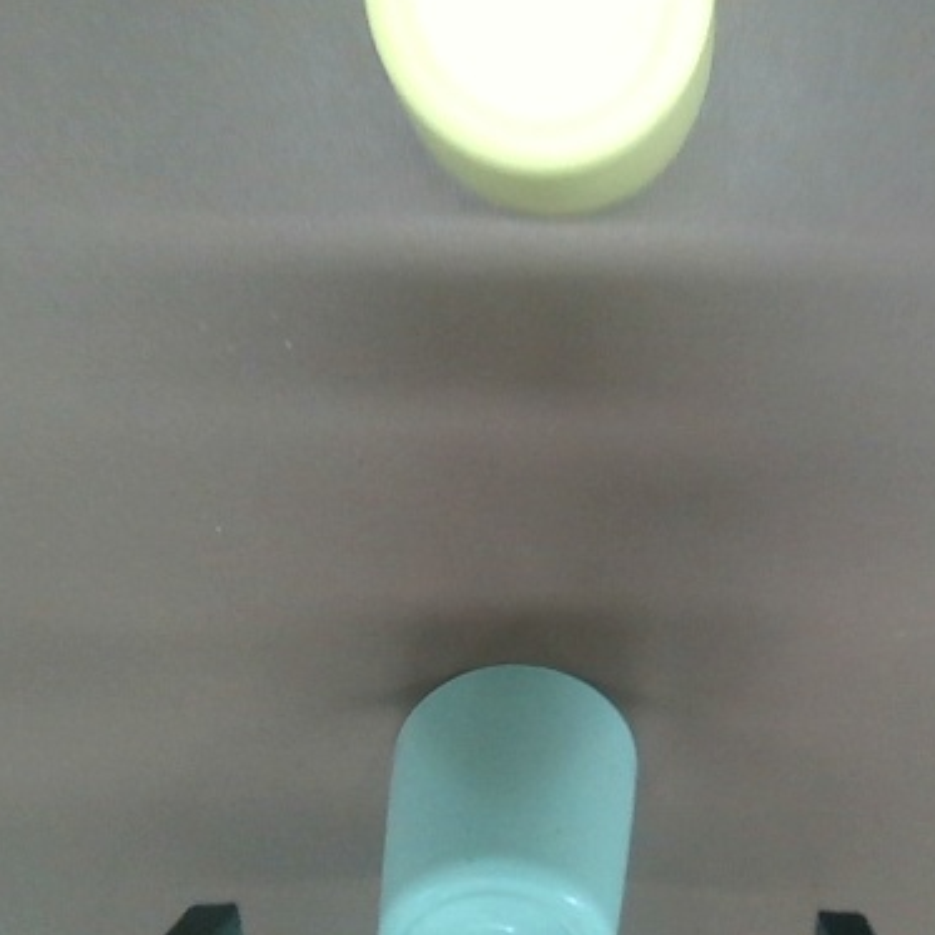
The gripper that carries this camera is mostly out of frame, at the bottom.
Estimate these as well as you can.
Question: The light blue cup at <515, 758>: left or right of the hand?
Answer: left

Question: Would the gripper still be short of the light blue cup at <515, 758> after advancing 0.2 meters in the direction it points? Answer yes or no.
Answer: no

